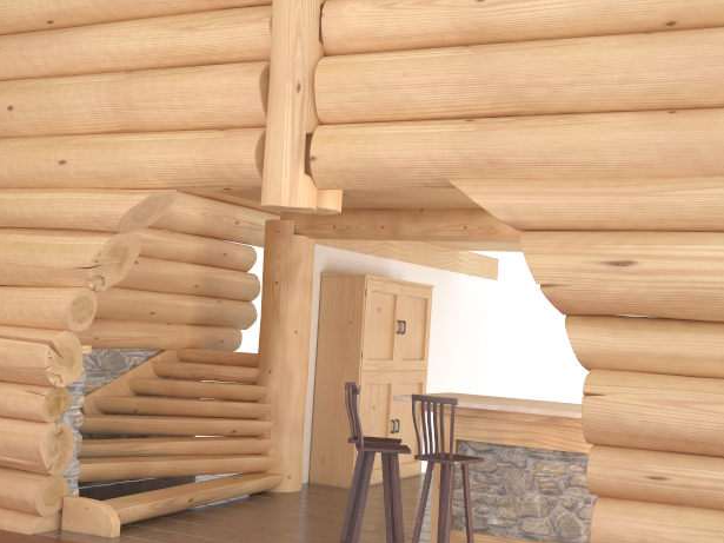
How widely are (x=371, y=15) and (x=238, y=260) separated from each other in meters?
5.90

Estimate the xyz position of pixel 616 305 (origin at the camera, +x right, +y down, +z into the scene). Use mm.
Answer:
(1505, 203, 6160)

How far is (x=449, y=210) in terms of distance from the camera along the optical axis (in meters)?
10.4

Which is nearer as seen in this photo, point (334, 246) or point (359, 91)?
point (359, 91)

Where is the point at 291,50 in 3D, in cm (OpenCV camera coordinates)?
(-48, -152, 729)

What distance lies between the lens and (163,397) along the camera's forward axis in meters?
11.1

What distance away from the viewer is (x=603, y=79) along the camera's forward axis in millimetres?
6318

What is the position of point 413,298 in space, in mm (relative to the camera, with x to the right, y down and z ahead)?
(639, 336, 12871)

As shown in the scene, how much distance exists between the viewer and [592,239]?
6.27 metres

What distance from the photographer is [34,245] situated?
854 centimetres

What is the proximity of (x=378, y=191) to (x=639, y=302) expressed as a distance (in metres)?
3.83

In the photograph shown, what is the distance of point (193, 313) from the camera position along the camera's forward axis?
11.8m

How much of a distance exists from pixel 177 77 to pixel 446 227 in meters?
3.50

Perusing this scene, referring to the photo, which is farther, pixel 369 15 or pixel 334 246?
pixel 334 246

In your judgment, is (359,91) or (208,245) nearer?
(359,91)

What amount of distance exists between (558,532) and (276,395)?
13.3ft

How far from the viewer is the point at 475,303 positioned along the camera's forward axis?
16.1 m

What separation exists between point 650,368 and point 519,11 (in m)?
2.38

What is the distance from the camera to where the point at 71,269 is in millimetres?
8334

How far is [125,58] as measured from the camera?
27.0ft

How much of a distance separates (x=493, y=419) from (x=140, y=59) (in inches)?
155

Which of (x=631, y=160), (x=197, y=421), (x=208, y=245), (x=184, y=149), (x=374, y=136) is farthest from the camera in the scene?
(x=208, y=245)

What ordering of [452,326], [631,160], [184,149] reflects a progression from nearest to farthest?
[631,160] → [184,149] → [452,326]
